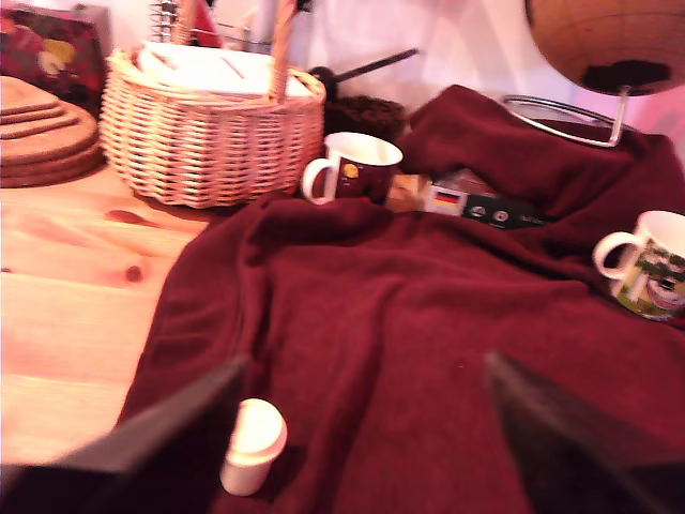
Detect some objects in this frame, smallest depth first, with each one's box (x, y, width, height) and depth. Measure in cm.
1. dark red cloth: [121, 87, 564, 427]; 37.8 cm
2. wicker basket: [101, 0, 224, 208]; 43.6 cm
3. mug: [593, 211, 92, 110]; 46.3 cm
4. white paper: [139, 42, 172, 54]; 46.8 cm
5. brown globe: [524, 0, 161, 95]; 47.3 cm
6. round wooden board: [0, 112, 80, 27]; 47.5 cm
7. round wooden board: [0, 103, 97, 65]; 48.4 cm
8. mug: [301, 132, 101, 73]; 48.7 cm
9. round wooden board: [0, 143, 104, 45]; 49.0 cm
10. round wooden board: [0, 76, 58, 40]; 51.2 cm
11. round wooden board: [0, 105, 64, 21]; 51.3 cm
12. floral box: [0, 2, 111, 115]; 59.0 cm
13. black stick: [335, 48, 83, 34]; 69.1 cm

